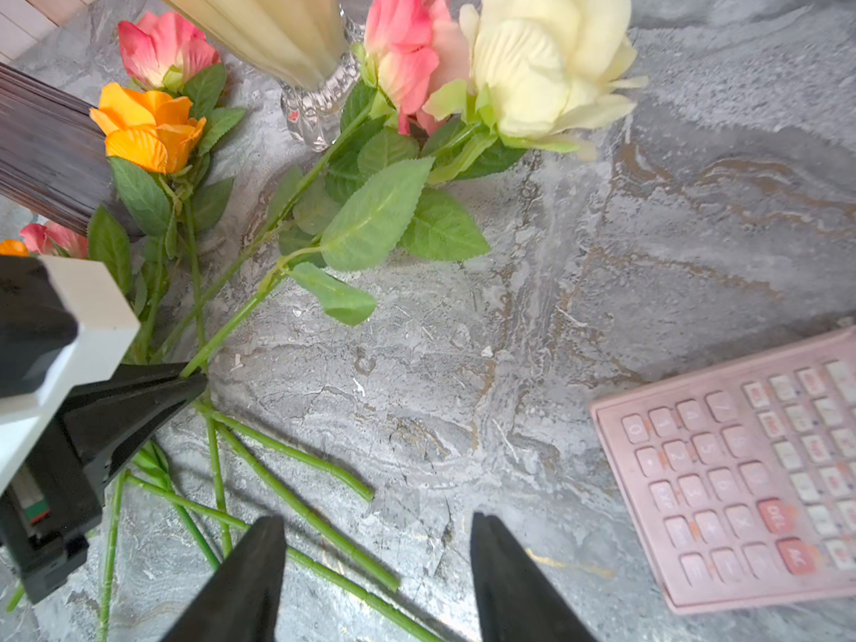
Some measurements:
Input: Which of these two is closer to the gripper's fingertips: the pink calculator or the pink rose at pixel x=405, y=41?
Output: The pink calculator.
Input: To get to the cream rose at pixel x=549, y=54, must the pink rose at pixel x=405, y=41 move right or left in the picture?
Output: Right.
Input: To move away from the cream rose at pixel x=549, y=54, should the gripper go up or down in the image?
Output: Down.
